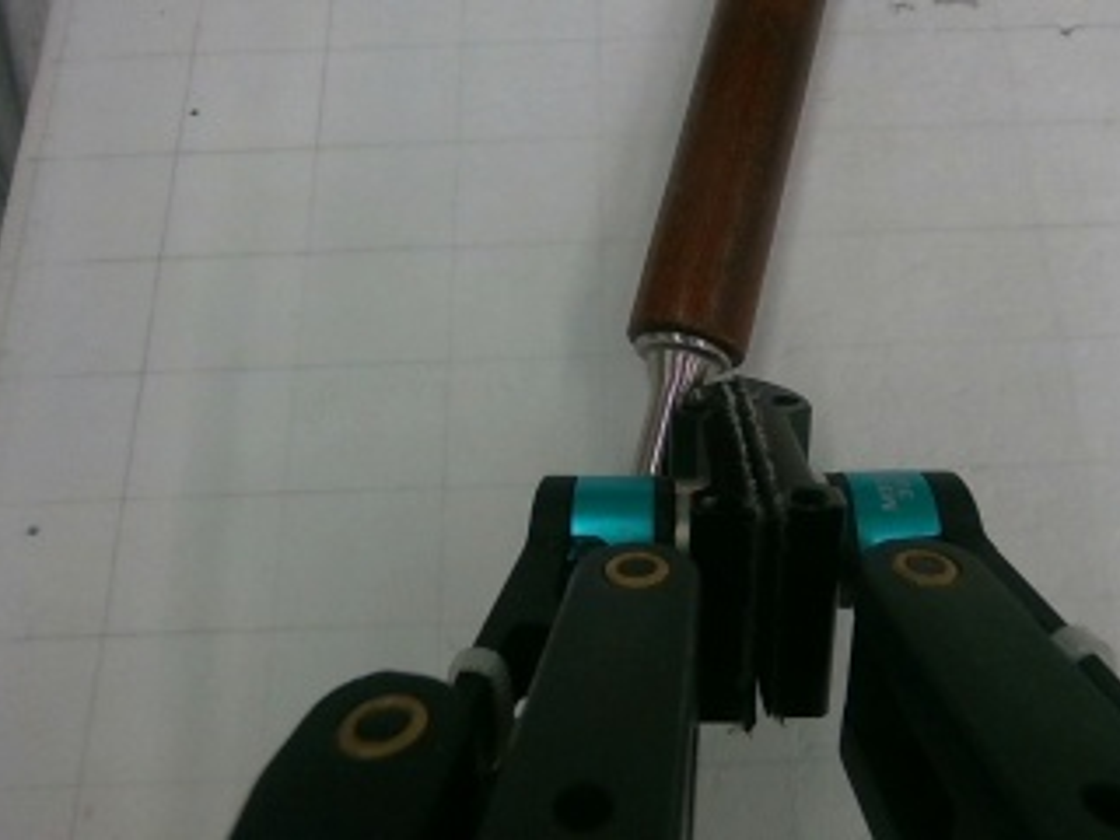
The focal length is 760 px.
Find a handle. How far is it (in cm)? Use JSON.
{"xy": [722, 190], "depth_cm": 11.2}
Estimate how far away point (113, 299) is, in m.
0.120
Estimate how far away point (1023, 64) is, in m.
0.131
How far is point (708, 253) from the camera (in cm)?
10.9
